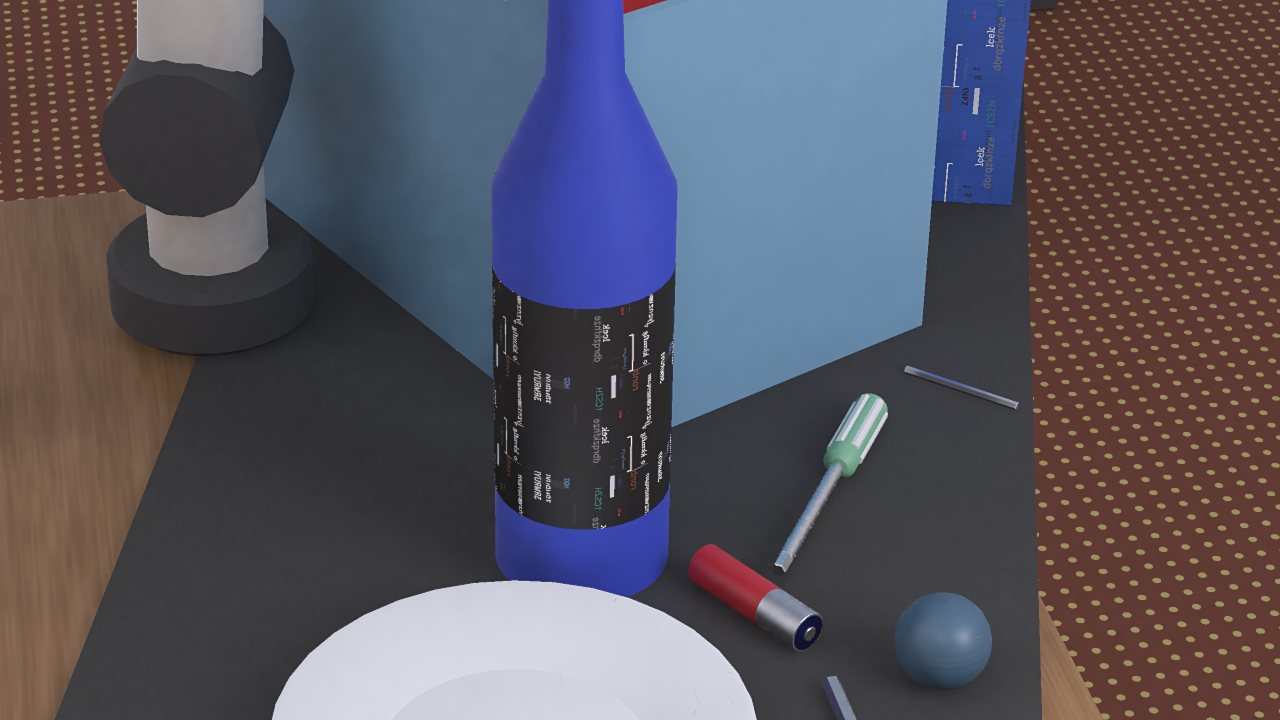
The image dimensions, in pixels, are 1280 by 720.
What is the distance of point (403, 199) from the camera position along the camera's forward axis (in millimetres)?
1478

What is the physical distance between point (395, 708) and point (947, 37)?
0.506 m

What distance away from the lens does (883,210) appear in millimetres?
1452

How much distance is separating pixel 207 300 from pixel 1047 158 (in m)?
1.965

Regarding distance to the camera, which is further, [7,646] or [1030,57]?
[1030,57]

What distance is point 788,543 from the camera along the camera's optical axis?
1335mm

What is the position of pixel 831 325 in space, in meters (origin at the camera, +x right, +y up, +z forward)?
(0.092, 0.017, 1.467)

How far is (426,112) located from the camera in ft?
4.696

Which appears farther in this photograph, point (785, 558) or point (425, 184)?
point (425, 184)

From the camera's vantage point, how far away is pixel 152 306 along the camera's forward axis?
146.1cm

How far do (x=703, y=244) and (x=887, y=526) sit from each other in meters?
0.152

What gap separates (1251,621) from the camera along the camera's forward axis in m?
2.624

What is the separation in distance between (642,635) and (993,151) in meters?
0.428

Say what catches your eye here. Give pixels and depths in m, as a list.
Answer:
- ball (943, 641): 1.246 m
- screwdriver (837, 466): 1.385 m

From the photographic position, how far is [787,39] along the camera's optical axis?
1359mm

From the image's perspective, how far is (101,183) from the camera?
3224 millimetres

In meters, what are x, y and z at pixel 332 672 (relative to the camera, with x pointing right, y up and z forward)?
(-0.126, -0.128, 1.250)

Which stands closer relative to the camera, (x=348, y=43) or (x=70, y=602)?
(x=70, y=602)
